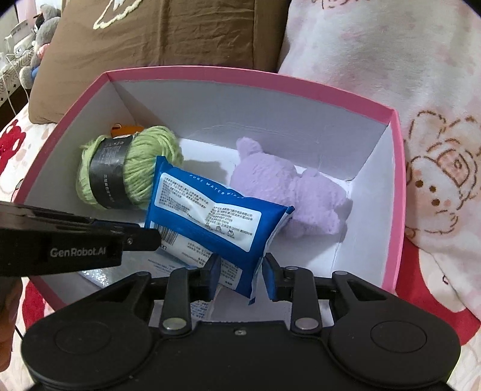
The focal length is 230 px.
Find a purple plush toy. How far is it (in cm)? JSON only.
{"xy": [263, 175], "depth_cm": 17.8}
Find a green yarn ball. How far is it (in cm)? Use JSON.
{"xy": [154, 141], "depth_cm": 17.0}
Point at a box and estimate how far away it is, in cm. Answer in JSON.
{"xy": [344, 135], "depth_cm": 15.5}
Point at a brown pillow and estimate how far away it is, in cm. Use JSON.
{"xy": [177, 20], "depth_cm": 14.8}
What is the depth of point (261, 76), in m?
0.138
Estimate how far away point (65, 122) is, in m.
0.157
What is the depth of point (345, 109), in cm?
13.3
